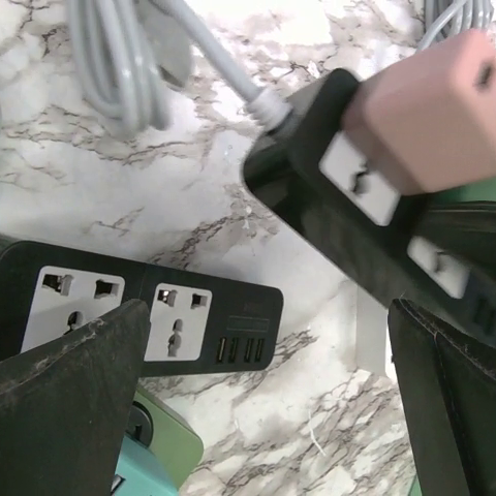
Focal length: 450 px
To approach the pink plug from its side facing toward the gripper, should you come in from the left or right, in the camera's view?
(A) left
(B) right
A
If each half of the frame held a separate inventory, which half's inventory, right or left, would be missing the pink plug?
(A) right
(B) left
B
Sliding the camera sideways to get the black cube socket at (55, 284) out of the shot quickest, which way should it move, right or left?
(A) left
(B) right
B
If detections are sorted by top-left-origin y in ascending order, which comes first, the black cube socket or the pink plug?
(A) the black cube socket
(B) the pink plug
B
